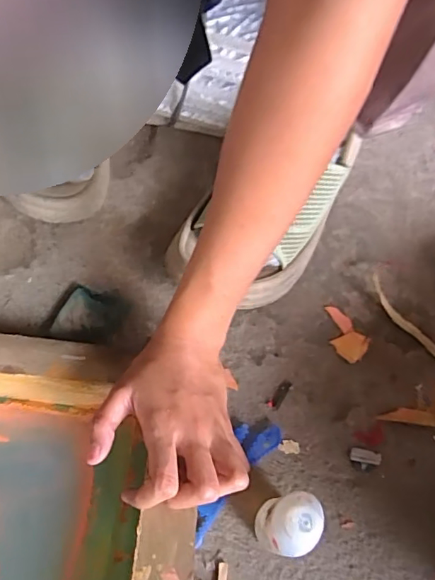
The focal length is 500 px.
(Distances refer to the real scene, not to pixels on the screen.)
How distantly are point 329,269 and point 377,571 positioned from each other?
25.2cm

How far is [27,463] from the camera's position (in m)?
0.338

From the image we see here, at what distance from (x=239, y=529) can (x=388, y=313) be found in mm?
221

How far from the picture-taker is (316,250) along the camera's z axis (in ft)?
1.549

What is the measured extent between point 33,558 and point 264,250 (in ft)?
0.818

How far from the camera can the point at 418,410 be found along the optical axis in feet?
1.356

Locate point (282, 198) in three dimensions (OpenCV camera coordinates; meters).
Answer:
(0.034, -0.047, 0.291)

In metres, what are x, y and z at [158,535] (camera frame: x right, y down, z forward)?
(-0.035, 0.150, 0.283)

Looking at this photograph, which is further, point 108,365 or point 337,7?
point 108,365

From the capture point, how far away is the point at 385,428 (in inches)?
15.93

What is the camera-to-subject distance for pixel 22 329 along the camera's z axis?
409 mm

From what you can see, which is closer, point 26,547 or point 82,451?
point 26,547

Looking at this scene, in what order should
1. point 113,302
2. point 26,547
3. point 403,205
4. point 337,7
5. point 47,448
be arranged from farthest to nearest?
1. point 403,205
2. point 113,302
3. point 47,448
4. point 26,547
5. point 337,7

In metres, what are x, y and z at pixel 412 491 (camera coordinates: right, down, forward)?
(0.149, 0.156, 0.382)

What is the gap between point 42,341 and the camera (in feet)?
1.218

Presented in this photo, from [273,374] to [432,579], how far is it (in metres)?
0.190

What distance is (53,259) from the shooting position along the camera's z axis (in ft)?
1.467

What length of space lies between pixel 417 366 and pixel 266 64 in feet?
0.907

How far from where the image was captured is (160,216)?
482mm

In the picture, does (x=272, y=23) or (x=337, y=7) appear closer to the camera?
(x=337, y=7)

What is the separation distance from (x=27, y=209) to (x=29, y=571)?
31.6cm

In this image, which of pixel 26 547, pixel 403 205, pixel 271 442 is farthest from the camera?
pixel 403 205

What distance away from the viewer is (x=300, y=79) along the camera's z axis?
0.254 metres
